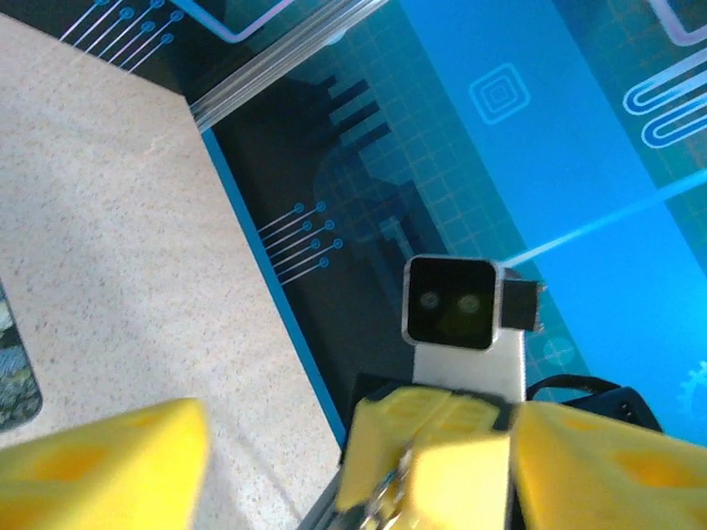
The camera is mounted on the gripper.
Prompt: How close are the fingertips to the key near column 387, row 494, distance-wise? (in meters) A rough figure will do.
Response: About 0.03 m

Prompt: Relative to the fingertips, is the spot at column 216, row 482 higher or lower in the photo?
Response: Lower

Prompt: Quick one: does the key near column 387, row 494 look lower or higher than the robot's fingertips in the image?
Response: Lower

